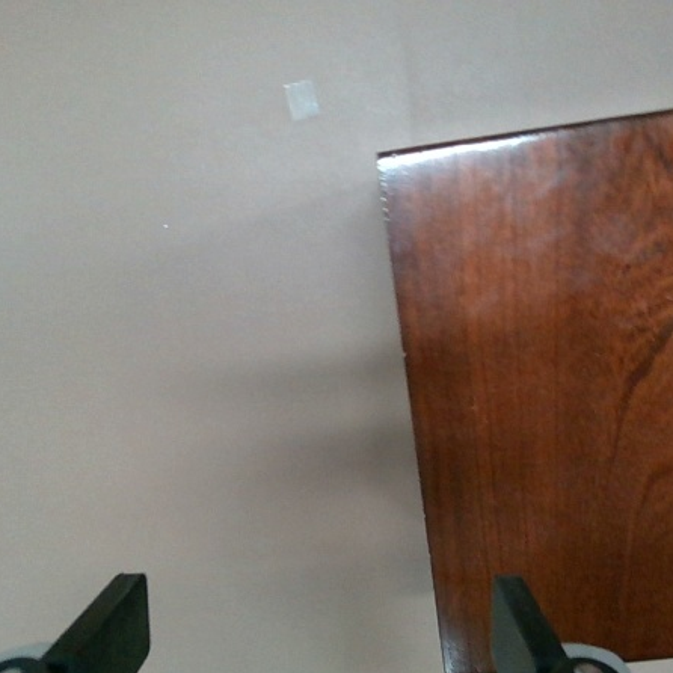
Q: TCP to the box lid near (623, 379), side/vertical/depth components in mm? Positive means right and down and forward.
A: [166, -40, 181]
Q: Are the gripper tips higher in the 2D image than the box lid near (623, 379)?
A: no
